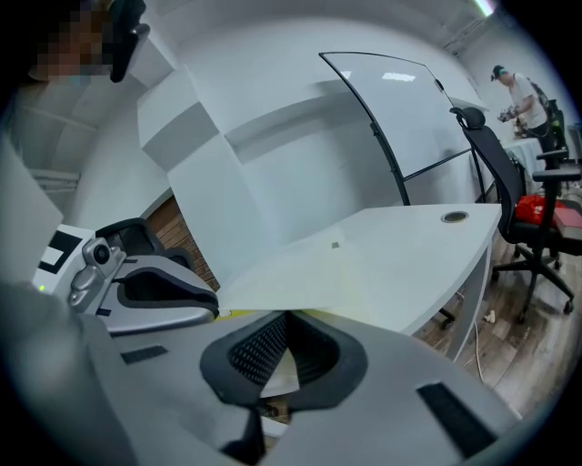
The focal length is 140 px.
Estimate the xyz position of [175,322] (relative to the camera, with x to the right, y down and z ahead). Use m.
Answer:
(-0.082, 0.061, 0.071)

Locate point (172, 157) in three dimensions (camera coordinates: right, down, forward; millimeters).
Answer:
(-655, -433, 554)

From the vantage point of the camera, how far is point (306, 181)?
0.808m

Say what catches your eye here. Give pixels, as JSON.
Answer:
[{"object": "folder", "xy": [299, 278]}]

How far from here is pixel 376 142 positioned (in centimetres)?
77.1

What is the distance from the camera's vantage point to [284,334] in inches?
3.74

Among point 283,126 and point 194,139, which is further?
point 283,126

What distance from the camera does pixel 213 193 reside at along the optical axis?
0.632 metres

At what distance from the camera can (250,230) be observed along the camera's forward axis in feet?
2.200

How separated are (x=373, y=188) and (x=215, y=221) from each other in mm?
993

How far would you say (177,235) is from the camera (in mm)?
813

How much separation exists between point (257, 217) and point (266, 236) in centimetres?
10.5

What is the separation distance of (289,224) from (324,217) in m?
0.222

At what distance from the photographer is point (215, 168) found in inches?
24.11

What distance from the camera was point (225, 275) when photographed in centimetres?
70.0

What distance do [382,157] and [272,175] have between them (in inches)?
30.77

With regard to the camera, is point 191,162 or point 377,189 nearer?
point 191,162

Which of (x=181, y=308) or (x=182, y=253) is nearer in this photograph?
(x=181, y=308)
